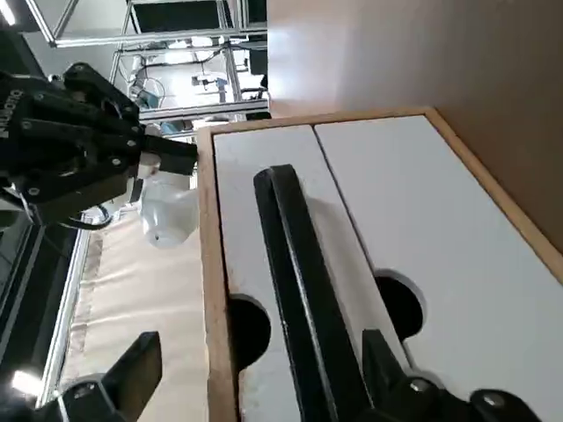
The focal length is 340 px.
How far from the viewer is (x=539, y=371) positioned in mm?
158

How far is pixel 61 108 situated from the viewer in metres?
0.224

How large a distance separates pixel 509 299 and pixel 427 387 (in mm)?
120

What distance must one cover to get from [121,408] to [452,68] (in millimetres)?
307

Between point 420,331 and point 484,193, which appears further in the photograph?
point 484,193

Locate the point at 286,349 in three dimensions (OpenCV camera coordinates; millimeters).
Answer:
(2, 66, 163)

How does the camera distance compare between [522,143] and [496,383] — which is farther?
[522,143]

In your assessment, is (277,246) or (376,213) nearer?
(277,246)

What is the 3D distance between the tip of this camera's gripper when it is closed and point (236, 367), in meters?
0.024

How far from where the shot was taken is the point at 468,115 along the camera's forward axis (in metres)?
0.261

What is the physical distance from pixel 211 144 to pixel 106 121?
7.4cm

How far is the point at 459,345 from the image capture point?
6.49 inches

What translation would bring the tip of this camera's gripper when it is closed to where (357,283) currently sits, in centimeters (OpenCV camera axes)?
(5.0, -1.6, 3.1)

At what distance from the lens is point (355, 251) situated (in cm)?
20.2

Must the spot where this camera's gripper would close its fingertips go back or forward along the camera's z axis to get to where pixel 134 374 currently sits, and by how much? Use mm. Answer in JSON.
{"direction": "back", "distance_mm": 42}

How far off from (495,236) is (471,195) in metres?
0.035

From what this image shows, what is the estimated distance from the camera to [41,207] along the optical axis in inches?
7.63

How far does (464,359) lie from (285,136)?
19.3 centimetres

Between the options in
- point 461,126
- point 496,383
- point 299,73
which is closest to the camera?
point 496,383

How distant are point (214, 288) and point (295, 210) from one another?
60 millimetres

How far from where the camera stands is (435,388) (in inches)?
3.70

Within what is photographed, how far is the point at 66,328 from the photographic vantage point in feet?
4.489

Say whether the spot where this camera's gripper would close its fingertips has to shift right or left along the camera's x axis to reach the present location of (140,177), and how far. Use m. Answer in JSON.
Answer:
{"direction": "left", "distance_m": 0.094}

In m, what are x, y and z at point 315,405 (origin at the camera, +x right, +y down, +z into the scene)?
(0.014, 0.080, 0.141)

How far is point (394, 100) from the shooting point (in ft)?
1.220

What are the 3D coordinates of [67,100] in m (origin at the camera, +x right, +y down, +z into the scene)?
(-0.147, -0.076, 0.231)

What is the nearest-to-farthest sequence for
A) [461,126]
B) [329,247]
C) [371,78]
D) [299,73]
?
[329,247], [461,126], [371,78], [299,73]
